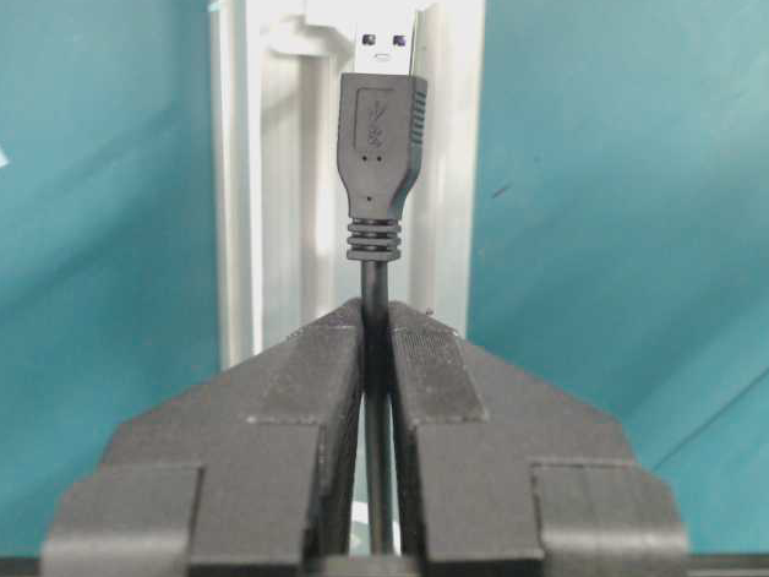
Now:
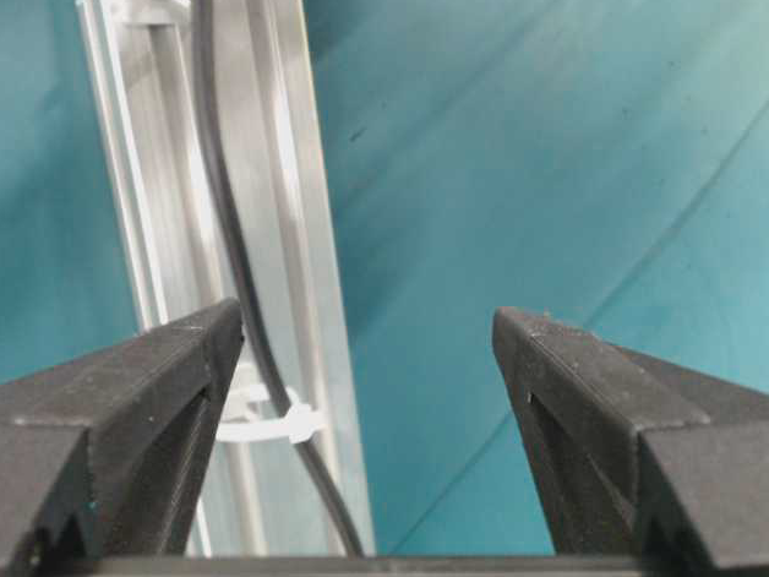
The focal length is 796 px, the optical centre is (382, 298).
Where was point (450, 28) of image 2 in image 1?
[625, 76]
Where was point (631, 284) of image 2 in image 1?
[760, 381]
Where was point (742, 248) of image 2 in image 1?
out of view
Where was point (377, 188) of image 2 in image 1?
[513, 254]
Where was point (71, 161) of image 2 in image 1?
[175, 197]
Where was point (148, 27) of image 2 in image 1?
[299, 58]
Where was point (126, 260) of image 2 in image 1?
[221, 318]
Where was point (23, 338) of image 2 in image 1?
[90, 401]
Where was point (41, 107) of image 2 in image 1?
[149, 130]
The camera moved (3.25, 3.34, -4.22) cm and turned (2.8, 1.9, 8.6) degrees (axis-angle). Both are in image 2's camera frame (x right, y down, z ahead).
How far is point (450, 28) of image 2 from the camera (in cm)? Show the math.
Same point in image 1: (625, 76)
Lens distortion: small
Without the rotation = (625, 76) rotated by (-2.8, -1.9, -8.6) degrees = (561, 88)
Parallax in x = 561 - 450 = 111 px
Pixels from centre = 561 - 382 = 179 px
Depth = (focal length × move right - pixels from centre × move ahead) / parallax = (796 × 3.25 - 179 × (-4.22)) / 111 = (2587 - (-755.38)) / 111 = 3342.38 / 111 = 30.1 cm
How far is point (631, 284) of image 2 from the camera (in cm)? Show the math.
Same point in image 1: (760, 381)
Lens distortion: small
Without the rotation = (760, 381) rotated by (-2.8, -1.9, -8.6) degrees = (741, 364)
Parallax in x = 741 - 631 = 110 px
Pixels from centre = 741 - 382 = 359 px
Depth = (focal length × move right - pixels from centre × move ahead) / parallax = (796 × 3.25 - 359 × (-4.22)) / 110 = (2587 - (-1514.98)) / 110 = 4101.98 / 110 = 37.3 cm
